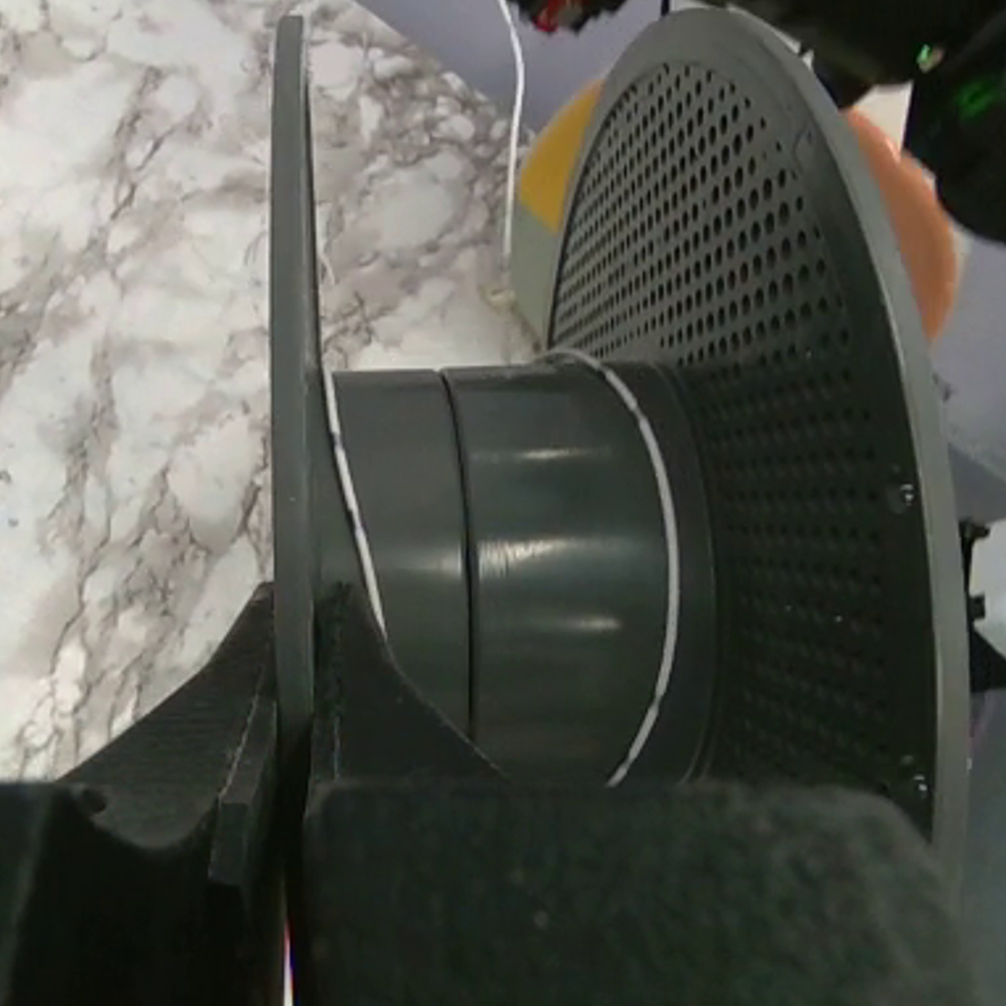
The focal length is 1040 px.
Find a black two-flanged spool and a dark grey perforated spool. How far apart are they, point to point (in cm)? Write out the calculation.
Black two-flanged spool: at (696, 509), depth: about 16.1 cm
Dark grey perforated spool: at (730, 254), depth: about 15.2 cm
Gap across the image: about 3.8 cm
Depth gap = 16.1 - 15.2 = 0.9 cm
Total distance = sqrt(gap across the image^2 + depth gap^2) = sqrt(3.8^2 + 0.9^2) = 3.9 cm
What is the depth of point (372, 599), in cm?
15.2
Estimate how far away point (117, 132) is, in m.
0.634
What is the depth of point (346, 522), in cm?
15.5
